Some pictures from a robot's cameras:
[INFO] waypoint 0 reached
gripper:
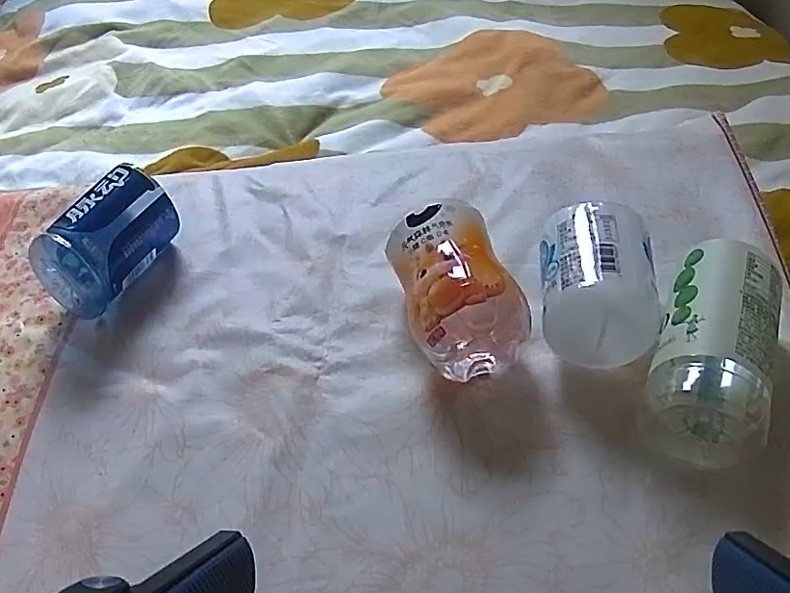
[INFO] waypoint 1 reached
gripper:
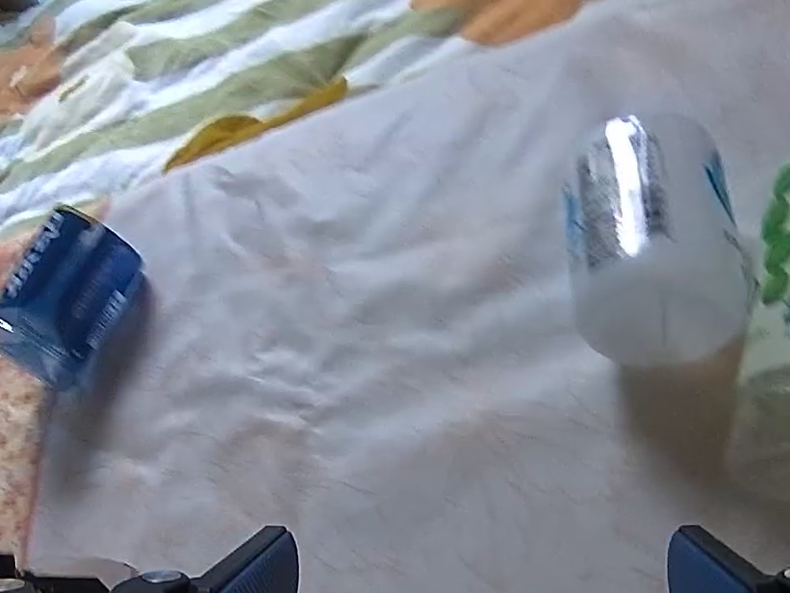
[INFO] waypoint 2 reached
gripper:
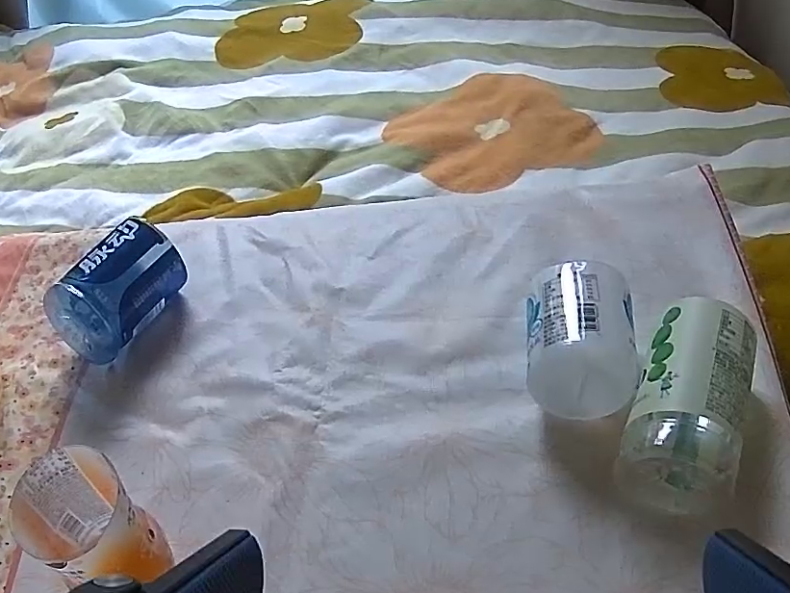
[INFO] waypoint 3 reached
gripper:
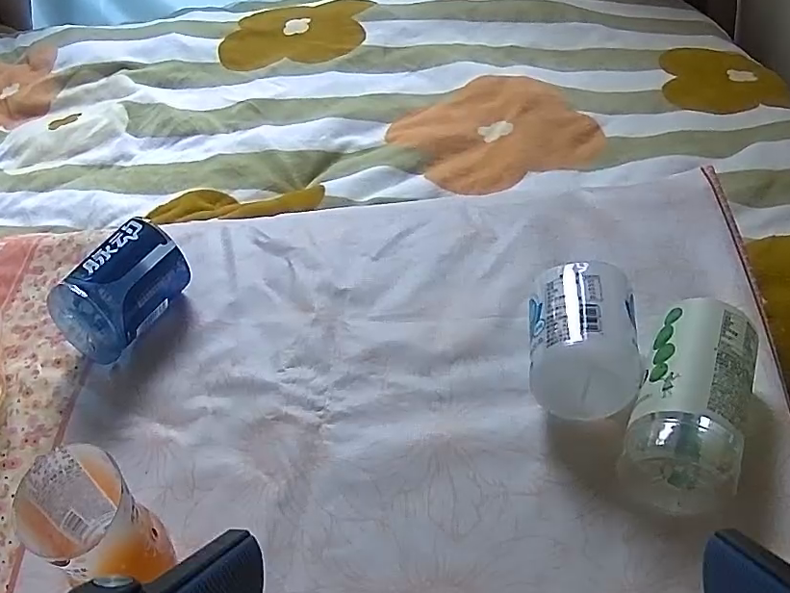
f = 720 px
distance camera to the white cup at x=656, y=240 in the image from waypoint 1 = 21.4 centimetres
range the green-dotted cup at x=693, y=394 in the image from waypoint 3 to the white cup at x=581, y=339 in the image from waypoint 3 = 6.5 centimetres
